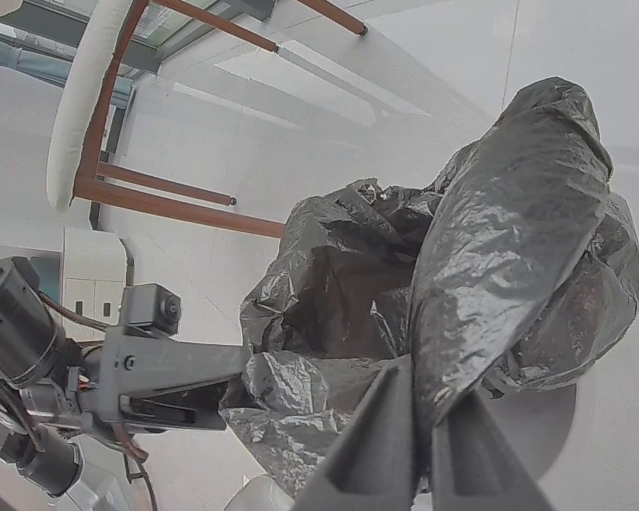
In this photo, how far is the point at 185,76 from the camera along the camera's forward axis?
4.682 feet

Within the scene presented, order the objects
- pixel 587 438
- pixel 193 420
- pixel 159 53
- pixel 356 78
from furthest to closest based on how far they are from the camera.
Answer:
pixel 159 53 > pixel 356 78 > pixel 587 438 > pixel 193 420

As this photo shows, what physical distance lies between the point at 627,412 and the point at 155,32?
7.648 feet

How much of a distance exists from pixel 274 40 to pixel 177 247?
78.6 cm

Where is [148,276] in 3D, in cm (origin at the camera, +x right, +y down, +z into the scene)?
(-77.8, 11.4, 157.5)

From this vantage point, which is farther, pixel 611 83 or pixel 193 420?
pixel 611 83

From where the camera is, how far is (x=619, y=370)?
0.281m

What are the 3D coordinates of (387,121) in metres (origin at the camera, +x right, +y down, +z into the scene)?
(0.105, -0.218, 0.529)

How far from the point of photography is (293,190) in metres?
0.730

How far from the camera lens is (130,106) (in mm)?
2433

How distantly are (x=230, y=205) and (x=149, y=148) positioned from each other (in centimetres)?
111.7

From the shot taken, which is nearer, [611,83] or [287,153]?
[611,83]

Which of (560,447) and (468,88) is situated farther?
(468,88)

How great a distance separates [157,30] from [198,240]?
52.27 inches

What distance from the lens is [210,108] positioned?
1132mm

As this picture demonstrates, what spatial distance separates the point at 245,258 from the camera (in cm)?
88.8

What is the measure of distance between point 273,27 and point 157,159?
3.282 feet

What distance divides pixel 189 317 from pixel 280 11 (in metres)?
0.983

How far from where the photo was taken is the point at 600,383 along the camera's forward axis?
0.298 m

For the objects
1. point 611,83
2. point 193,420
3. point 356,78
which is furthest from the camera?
point 356,78

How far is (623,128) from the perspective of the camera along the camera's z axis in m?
0.260

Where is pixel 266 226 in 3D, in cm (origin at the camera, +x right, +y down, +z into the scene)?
(-8.9, -4.7, 59.4)

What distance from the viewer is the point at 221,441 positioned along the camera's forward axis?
3.403 ft
